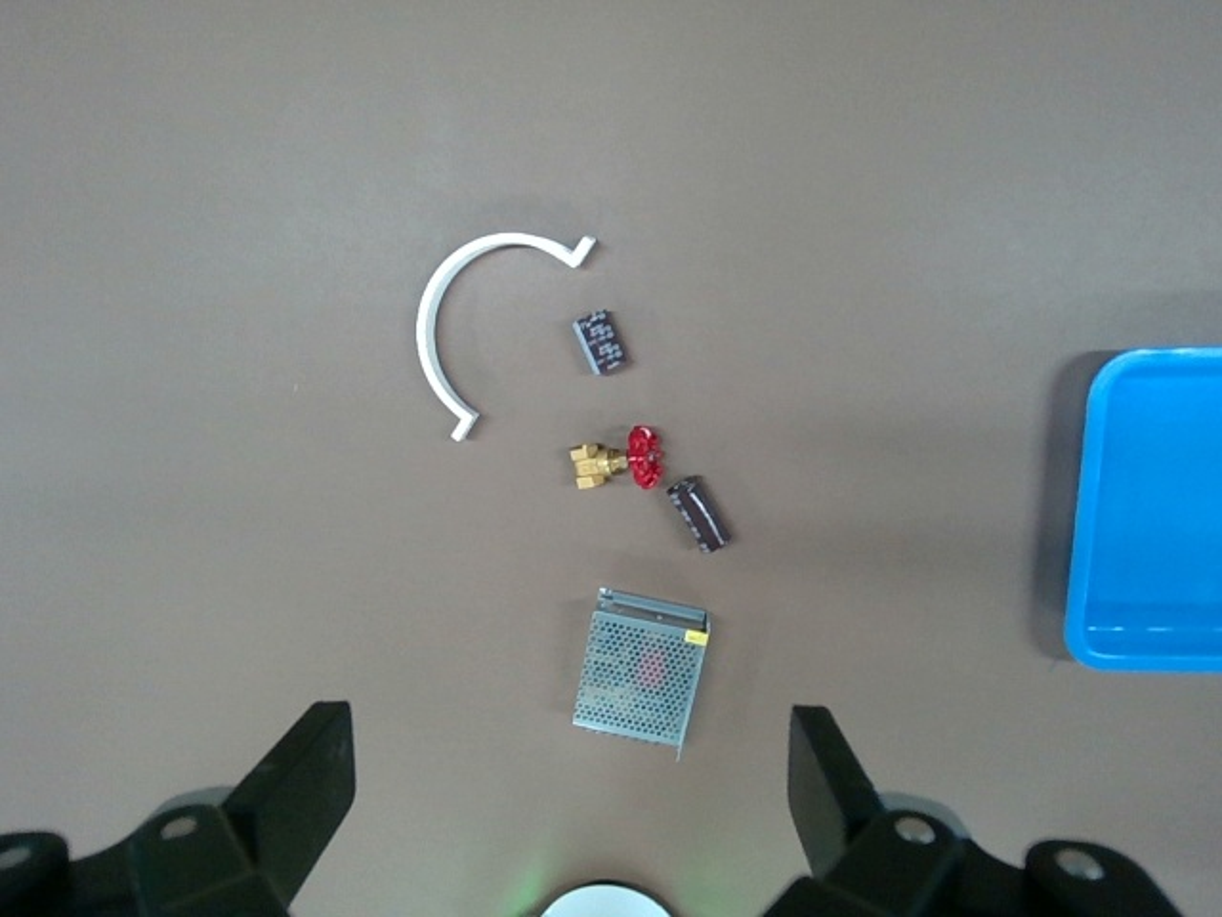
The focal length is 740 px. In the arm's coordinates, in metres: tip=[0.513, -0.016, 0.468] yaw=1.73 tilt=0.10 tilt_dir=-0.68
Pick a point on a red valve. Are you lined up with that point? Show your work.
Red valve: at (642, 440)
Spot straight below the gripper: (645, 459)
Offset right in the picture: about -0.003 m
Offset up in the picture: about 0.016 m
Picture right, in the arm's axes = (cos(yaw), sin(yaw)) = (cos(1.73), sin(1.73)) = (-0.159, 0.987)
Picture up, in the arm's axes = (-sin(yaw), cos(yaw)) = (-0.987, -0.159)
Move = offset right * picture right + offset up * picture up = -0.003 * (-0.159, 0.987) + 0.016 * (-0.987, -0.159) = (-0.015, -0.006) m
Goal = tip + move = (0.513, -0.016) + (-0.015, -0.006) = (0.498, -0.022) m
Distance to move = sqrt((-0.015)^2 + (-0.006)^2) = 0.016 m
Lined up (within 0.02 m)? 0.016 < 0.02, so yes
